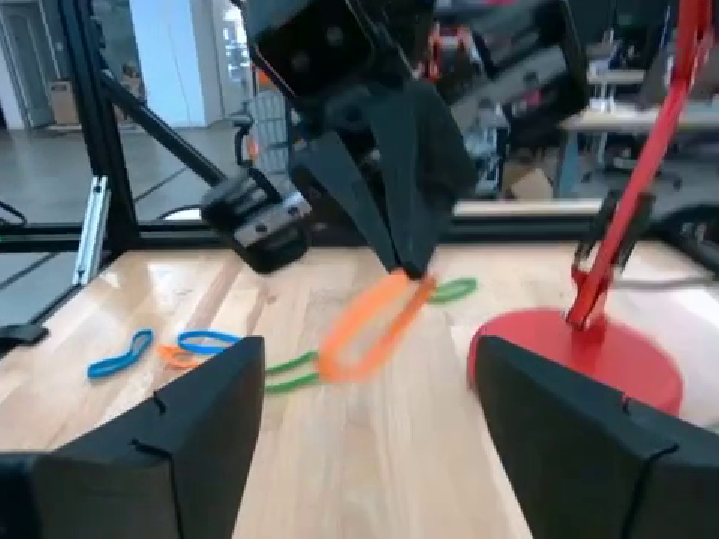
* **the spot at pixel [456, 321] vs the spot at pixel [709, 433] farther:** The spot at pixel [456, 321].
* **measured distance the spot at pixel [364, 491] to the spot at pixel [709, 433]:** 25.7 cm.
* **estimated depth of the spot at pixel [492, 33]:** 19.9 cm.
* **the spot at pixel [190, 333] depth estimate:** 44.9 cm.
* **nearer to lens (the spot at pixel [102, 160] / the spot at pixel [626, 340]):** The spot at pixel [626, 340].
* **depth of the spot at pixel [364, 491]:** 29.4 cm.
